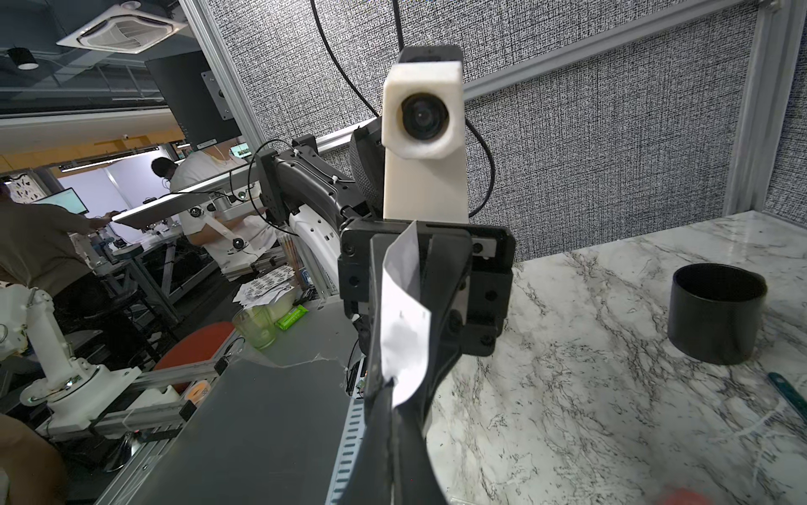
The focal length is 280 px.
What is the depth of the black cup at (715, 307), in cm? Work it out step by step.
Real size ≈ 12.6 cm
Endpoints: (706, 361), (723, 265)
Size in pixels = √((723 − 706)² + (361 − 265)²) = 97 px
Distance from the camera = focal length × real size ÷ size in pixels = 280 × 12.6 ÷ 97 = 36.4 cm
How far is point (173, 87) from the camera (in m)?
0.727
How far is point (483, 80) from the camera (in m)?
0.611
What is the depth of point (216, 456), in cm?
51.6
